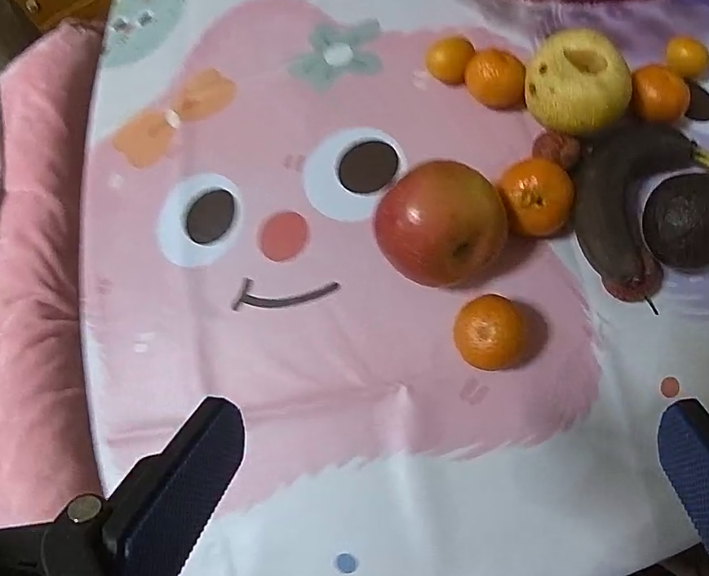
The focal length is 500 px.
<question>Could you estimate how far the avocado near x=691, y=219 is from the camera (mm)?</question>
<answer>Approximately 224mm.</answer>
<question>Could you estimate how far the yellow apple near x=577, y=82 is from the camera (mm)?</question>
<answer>Approximately 246mm.</answer>
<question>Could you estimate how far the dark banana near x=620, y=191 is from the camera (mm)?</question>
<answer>Approximately 246mm.</answer>
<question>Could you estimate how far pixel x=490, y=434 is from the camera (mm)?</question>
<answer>Approximately 260mm.</answer>
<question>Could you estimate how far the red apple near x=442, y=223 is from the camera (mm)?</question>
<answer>Approximately 235mm.</answer>
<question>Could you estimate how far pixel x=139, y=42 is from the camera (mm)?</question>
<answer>Approximately 401mm.</answer>
